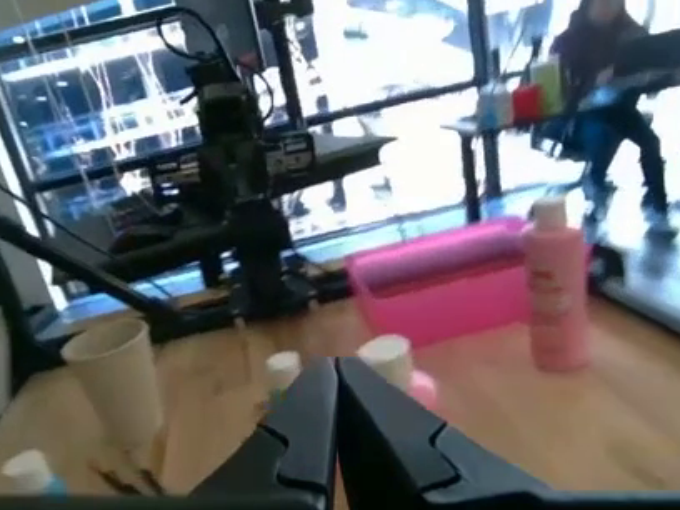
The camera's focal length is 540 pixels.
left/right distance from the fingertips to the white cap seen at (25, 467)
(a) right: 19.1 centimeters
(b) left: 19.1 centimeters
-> (b) left: 19.1 centimeters
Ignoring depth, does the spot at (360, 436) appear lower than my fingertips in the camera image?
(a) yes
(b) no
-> (a) yes
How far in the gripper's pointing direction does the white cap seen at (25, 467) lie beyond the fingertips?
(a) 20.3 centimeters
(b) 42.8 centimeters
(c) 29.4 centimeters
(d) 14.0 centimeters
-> (a) 20.3 centimeters
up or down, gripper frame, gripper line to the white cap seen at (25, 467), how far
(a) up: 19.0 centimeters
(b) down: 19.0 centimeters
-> (b) down: 19.0 centimeters
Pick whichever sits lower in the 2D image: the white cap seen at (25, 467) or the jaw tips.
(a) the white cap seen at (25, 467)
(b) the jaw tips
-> (a) the white cap seen at (25, 467)
